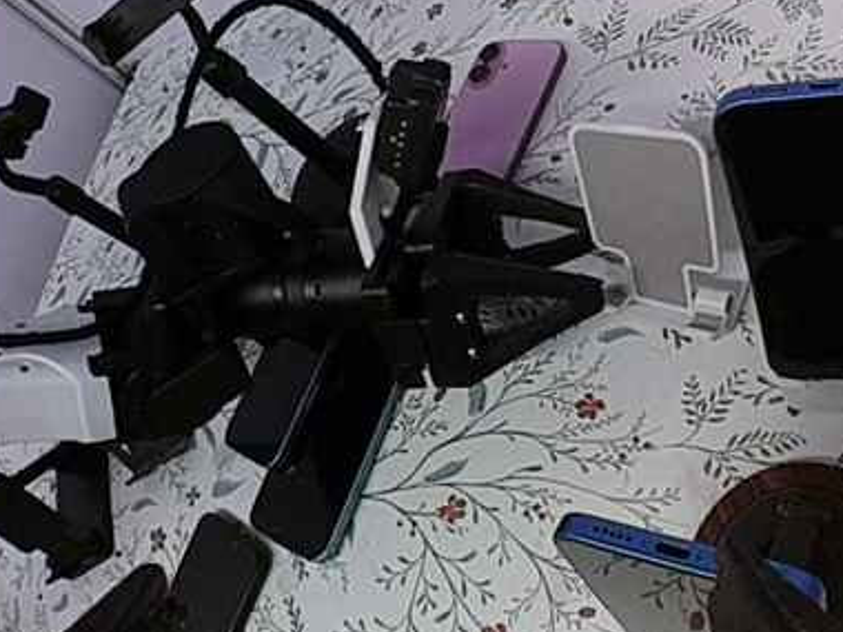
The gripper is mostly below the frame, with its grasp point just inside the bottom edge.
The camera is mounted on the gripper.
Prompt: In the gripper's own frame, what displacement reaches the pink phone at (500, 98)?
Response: right 4.3 centimetres; down 5.0 centimetres; forward 41.1 centimetres

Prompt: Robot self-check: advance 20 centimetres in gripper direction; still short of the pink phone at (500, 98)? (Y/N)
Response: Y

